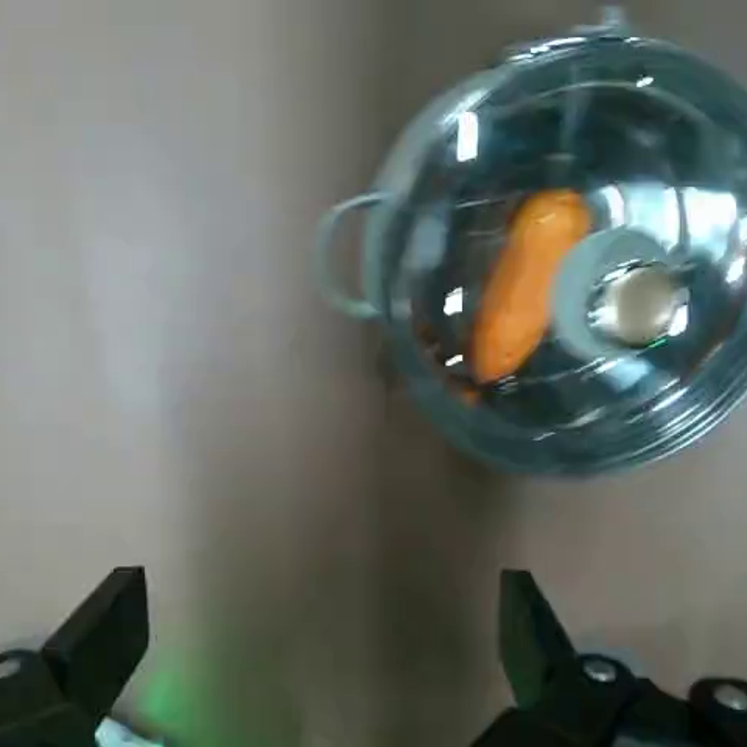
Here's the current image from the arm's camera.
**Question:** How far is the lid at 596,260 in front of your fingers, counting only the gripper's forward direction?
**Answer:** 140 mm ahead.

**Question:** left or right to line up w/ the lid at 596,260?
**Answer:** I'm going with right.

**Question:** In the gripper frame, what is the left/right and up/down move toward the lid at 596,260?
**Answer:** It's 117 mm to the right and 91 mm up in the gripper's frame.

